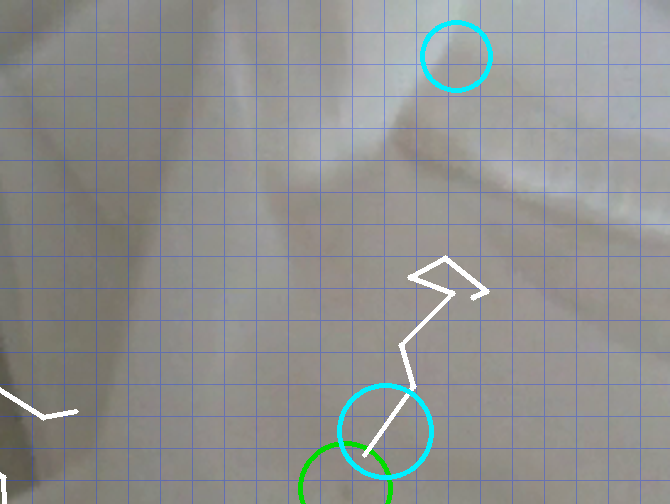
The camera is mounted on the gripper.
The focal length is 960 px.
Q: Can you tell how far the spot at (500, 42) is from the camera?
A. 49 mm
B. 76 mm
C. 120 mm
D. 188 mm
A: C
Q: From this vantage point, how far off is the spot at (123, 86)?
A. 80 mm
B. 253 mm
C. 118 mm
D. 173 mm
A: C
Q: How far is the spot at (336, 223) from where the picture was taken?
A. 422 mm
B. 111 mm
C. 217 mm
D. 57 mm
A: B
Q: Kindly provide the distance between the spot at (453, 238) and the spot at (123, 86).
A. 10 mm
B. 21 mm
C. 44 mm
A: C
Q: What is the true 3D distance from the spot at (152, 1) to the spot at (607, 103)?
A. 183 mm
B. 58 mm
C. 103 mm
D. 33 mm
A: B
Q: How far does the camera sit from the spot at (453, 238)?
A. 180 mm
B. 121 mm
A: B
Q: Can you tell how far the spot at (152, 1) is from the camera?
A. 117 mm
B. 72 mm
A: A
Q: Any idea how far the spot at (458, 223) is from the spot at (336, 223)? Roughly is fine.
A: 18 mm
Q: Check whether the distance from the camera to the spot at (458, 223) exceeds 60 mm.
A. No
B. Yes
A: B
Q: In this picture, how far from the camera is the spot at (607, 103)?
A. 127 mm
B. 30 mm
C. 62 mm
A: A
